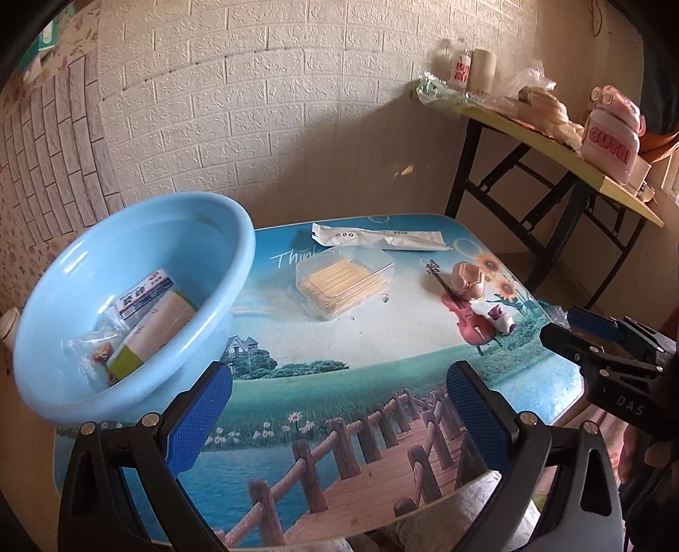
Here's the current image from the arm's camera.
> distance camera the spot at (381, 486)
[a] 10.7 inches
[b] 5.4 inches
[b] 5.4 inches
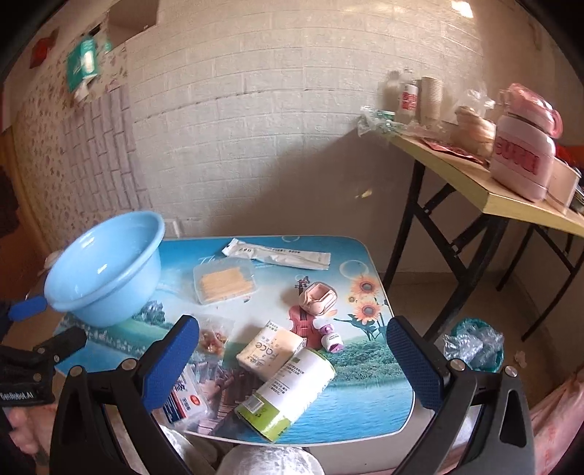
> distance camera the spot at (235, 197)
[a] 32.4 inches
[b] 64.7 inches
[a] 32.4 inches
